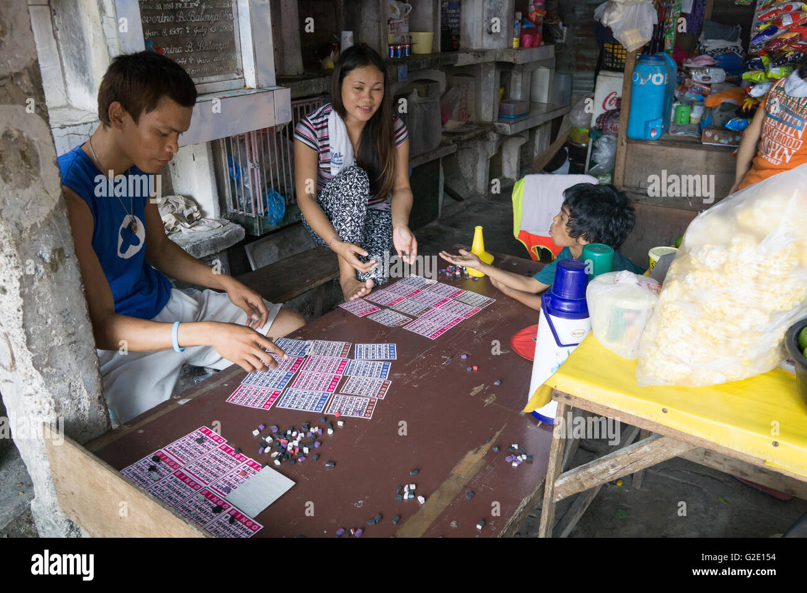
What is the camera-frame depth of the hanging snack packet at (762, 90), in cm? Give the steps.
Opposite edges: (748, 92), (771, 87)
True size across the view ~ 13.8 cm
Size in the image = sqrt((771 - 748)**2 + (92 - 87)**2) = 24 px
Focal length ~ 600 px
Depth = focal length * true size / size in the image = 600 * 13.8 / 24 = 345.0 cm
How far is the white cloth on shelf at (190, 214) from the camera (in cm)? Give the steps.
Opposite edges: (164, 225), (224, 222)
True size across the view ~ 34.9 cm
Size in the image = sqrt((224 - 164)**2 + (225 - 222)**2) = 60 px
Depth = focal length * true size / size in the image = 600 * 34.9 / 60 = 349.0 cm
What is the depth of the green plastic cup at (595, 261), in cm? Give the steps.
Opposite edges: (591, 243), (591, 280)
True size across the view ~ 10.5 cm
Size in the image = 280 - 243 = 37 px
Depth = focal length * true size / size in the image = 600 * 10.5 / 37 = 170.3 cm
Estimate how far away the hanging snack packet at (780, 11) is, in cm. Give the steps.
Opposite edges: (757, 19), (803, 3)
True size across the view ~ 30.4 cm
Size in the image = sqrt((803 - 757)**2 + (19 - 3)**2) = 49 px
Depth = focal length * true size / size in the image = 600 * 30.4 / 49 = 372.2 cm
